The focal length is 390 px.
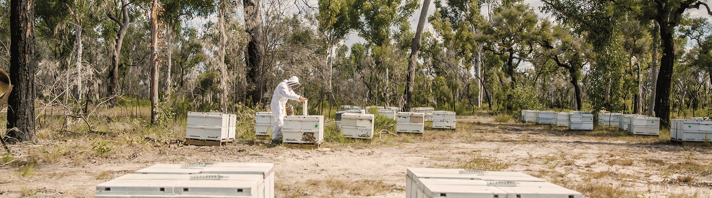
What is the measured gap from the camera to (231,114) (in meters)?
9.78

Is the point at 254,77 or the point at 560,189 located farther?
the point at 254,77

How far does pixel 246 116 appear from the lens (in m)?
13.8

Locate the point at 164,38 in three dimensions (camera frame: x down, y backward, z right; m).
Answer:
(-2.23, -14.41, -7.04)

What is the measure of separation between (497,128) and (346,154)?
10.8 metres

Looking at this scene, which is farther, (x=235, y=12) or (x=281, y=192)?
(x=235, y=12)

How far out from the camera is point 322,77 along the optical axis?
61.7 ft

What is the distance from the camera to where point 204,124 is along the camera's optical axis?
9.53 meters

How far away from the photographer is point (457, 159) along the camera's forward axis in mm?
8250

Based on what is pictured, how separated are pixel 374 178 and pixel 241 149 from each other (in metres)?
4.00

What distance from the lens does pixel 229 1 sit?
14164 mm

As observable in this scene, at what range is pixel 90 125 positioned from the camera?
10.5 m

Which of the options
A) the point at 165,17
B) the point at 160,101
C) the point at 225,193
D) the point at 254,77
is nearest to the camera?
the point at 225,193

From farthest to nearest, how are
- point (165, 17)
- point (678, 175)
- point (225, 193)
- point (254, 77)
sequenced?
point (165, 17)
point (254, 77)
point (678, 175)
point (225, 193)

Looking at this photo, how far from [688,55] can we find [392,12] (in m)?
21.8

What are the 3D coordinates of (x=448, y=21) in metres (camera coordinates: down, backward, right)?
(-6.35, -32.25, 7.61)

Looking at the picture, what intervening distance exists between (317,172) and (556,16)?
14.3 m

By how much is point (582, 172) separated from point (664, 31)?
12.1 m

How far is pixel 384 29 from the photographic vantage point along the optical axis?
1273 inches

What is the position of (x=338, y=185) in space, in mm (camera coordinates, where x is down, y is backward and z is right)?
(1281, -5789, -254)

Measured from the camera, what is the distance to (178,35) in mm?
32875

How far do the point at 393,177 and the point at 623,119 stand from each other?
1328 centimetres

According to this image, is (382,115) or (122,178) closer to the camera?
(122,178)
